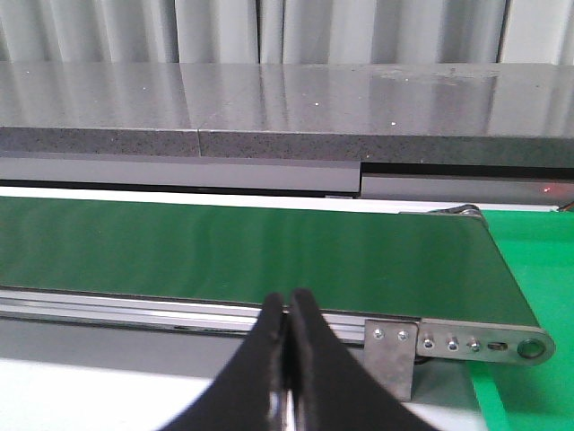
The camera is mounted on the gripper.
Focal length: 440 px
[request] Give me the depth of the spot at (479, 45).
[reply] About 110.7 cm.
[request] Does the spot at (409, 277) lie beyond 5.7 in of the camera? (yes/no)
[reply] Yes.
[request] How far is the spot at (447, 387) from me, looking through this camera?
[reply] About 32.3 cm.
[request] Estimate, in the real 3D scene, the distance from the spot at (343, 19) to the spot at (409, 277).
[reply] About 97.1 cm.
